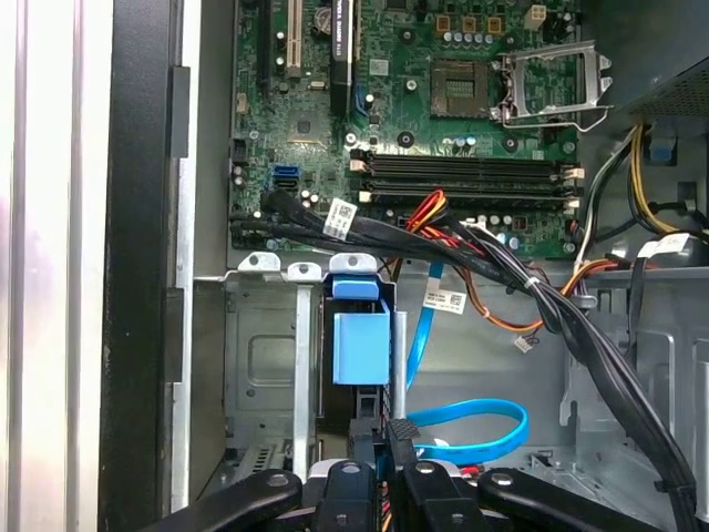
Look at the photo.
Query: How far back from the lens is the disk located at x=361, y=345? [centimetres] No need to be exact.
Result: roughly 16 centimetres
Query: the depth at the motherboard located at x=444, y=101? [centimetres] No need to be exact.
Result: roughly 31 centimetres
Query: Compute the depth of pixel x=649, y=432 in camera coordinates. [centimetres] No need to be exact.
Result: roughly 20 centimetres
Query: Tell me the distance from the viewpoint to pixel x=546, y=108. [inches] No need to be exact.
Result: roughly 12 inches
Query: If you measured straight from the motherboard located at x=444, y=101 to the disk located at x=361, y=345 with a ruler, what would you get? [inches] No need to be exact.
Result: roughly 9 inches
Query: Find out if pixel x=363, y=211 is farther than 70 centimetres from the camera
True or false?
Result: false
